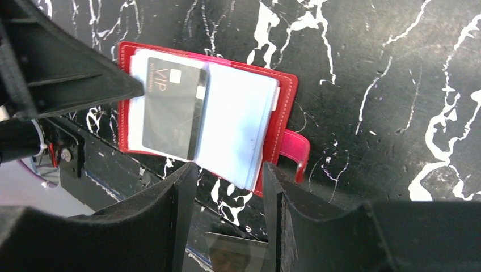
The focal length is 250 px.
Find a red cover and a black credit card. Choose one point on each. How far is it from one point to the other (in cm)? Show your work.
Red cover: pixel (286, 143), depth ≈ 19.2 cm
Black credit card: pixel (176, 85), depth ≈ 20.9 cm
Difference in the image plane ≈ 10.3 cm
Depth difference = 20.9 - 19.2 = 1.7 cm
Total distance = sqrt(difference in the image plane^2 + depth difference^2) = sqrt(10.3^2 + 1.7^2) = 10.4 cm
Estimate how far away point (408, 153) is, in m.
0.16
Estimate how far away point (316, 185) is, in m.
0.20
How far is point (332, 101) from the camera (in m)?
0.18
